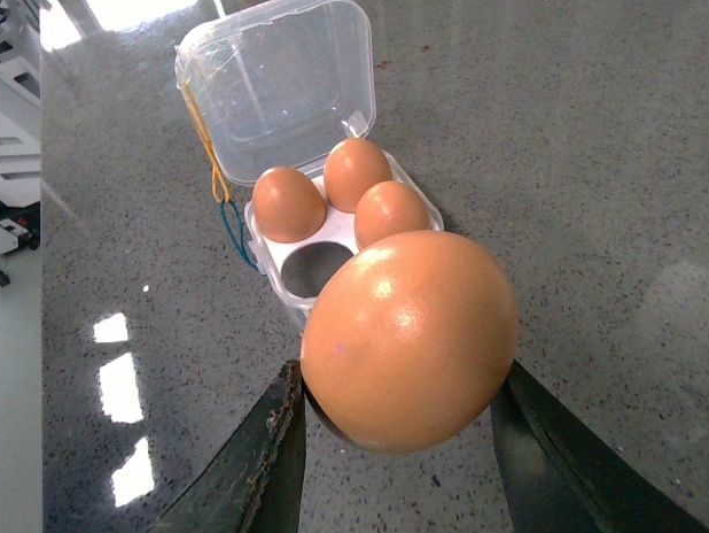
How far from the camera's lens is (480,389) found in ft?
0.27

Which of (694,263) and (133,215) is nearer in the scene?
(694,263)

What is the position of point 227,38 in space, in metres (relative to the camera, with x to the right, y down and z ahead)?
(-0.060, -0.108, 0.215)

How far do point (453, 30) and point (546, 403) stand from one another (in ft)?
1.56

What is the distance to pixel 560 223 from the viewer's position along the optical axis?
28.7 cm

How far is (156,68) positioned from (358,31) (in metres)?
0.39

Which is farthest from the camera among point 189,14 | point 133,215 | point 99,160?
point 189,14

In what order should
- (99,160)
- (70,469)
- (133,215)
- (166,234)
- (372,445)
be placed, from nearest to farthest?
(372,445) → (70,469) → (166,234) → (133,215) → (99,160)

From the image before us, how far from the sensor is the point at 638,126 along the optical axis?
1.087ft

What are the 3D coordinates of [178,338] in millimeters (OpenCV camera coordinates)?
(-108, 44, 278)

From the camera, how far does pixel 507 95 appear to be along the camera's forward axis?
38.0 centimetres

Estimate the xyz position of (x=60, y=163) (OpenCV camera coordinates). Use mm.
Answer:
(-282, -98, 431)

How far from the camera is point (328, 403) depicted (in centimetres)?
8.7

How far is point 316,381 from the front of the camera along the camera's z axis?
3.47 inches

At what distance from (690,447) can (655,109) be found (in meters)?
0.26

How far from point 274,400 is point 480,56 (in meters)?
0.43

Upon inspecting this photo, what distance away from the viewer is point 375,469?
211 millimetres

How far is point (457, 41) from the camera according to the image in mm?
453

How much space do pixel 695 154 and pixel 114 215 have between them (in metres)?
0.43

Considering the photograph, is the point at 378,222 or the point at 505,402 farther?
the point at 378,222

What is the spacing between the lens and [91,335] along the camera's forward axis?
0.952ft
